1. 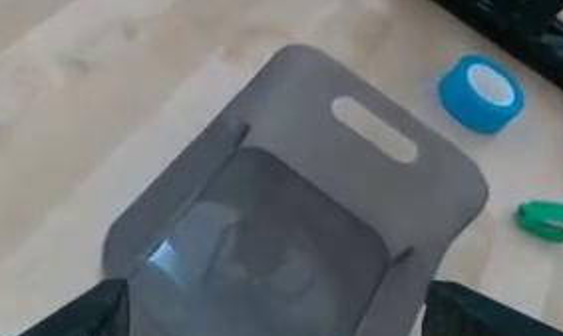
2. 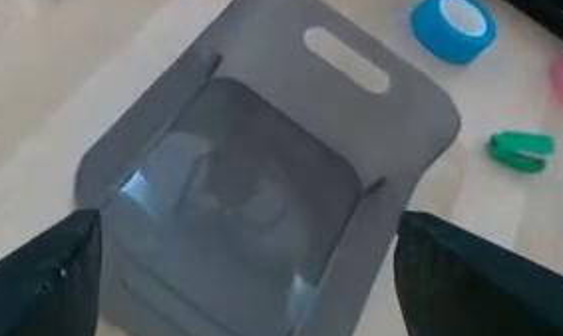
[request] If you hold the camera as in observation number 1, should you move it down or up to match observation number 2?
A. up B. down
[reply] B. down
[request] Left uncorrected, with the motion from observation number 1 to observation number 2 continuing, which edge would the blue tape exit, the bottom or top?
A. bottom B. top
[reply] B. top
